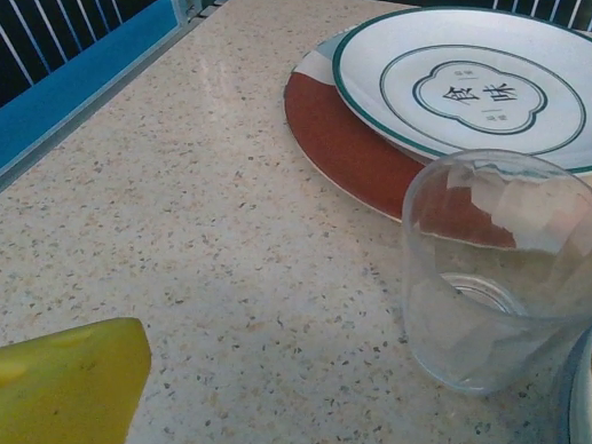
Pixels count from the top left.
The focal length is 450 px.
The red-rimmed plate @ (339, 139) sits 0.17m from the gripper's fingertips.
